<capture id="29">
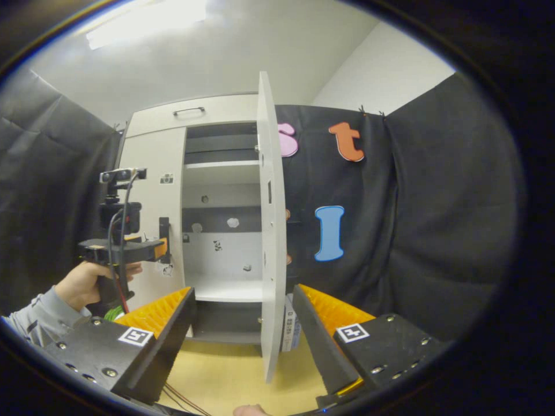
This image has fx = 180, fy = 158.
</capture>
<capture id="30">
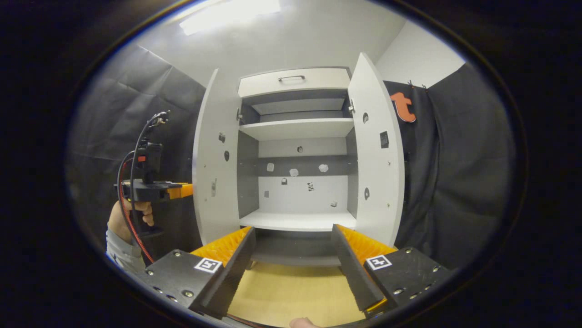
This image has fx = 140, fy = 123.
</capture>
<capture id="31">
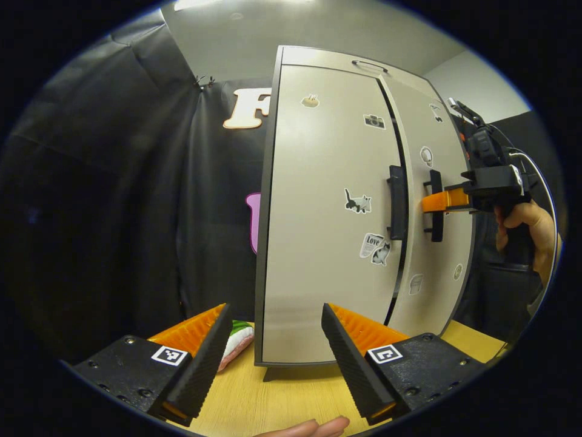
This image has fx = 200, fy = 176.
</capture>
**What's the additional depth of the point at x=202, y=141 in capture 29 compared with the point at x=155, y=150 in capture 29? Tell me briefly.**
It's 152 mm farther away.

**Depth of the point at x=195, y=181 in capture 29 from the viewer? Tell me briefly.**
Around 554 mm.

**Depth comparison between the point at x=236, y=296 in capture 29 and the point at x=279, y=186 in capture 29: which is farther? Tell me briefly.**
the point at x=236, y=296 in capture 29

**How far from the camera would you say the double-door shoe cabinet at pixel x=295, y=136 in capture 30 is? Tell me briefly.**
Close to 619 mm.

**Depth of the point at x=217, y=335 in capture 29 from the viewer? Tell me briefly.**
About 356 mm from the camera.

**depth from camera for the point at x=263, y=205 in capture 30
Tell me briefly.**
I'd say 683 mm.

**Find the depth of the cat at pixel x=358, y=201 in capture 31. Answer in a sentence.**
The camera is 321 mm from the cat at pixel x=358, y=201 in capture 31.

